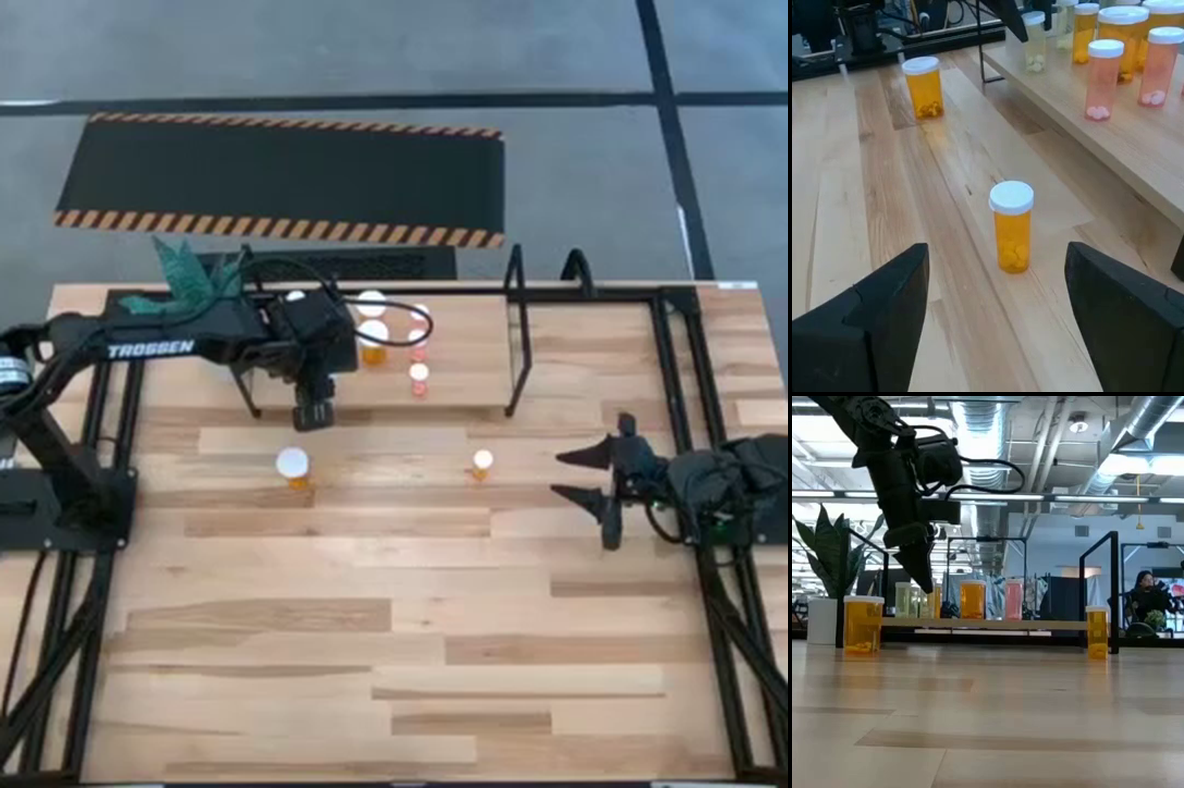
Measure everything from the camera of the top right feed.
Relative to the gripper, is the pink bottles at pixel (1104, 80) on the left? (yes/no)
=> no
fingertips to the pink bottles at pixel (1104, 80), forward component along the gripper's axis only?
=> 21.2 cm
